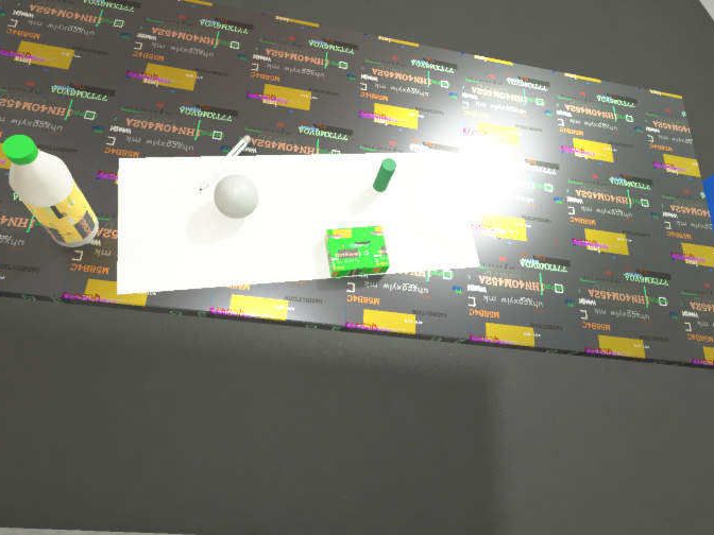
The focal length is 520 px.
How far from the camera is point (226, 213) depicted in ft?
2.47

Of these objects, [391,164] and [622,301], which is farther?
[622,301]

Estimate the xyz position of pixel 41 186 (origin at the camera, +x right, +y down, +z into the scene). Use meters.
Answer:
(-0.358, -0.093, 0.597)

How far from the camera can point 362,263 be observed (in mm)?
770

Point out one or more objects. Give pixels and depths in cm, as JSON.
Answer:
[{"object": "cylinder", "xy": [385, 174], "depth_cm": 80.6}, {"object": "box", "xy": [356, 251], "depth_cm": 77.6}, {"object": "bottle", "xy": [50, 192], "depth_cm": 60.7}, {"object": "marker", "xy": [225, 161], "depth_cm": 81.0}]

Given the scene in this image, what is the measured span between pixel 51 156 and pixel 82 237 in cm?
13.8

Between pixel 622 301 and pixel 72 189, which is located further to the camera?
pixel 622 301

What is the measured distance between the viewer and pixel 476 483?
1.64 meters

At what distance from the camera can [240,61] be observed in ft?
2.96

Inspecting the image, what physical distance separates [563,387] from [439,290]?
123.1cm

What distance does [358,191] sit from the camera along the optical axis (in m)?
0.85

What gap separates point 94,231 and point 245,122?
0.959 ft

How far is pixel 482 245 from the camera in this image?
85.4 centimetres

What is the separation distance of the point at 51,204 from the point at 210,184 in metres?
0.23

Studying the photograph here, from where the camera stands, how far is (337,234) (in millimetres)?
781

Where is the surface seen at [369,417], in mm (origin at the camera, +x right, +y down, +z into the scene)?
(39, 477, 1653)

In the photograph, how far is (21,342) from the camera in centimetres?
154.9
